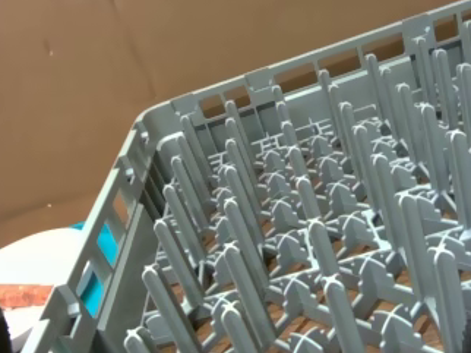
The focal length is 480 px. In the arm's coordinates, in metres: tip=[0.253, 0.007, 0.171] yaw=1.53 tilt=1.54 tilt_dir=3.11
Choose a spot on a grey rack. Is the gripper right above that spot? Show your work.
Grey rack: at (416, 169)
Going straight down, the gripper lands: below the image
Error right in the image ≈ 0.111 m
Error up in the image ≈ 0.313 m
Image right, in the arm's axes = (cos(yaw), sin(yaw)) = (cos(1.53), sin(1.53)) = (0.041, 0.999)
Image up, in the arm's axes = (-sin(yaw), cos(yaw)) = (-0.999, 0.041)
Move = error right × image right + error up × image up = 0.111 × (0.041, 0.999) + 0.313 × (-0.999, 0.041) = (-0.308, 0.124) m
Goal = tip + move = (0.253, 0.007) + (-0.308, 0.124) = (-0.055, 0.131) m
Length of the move = √((-0.308)² + 0.124²) = 0.332 m
Lined up (within 0.02 m)? 0.332 ≥ 0.02, so no
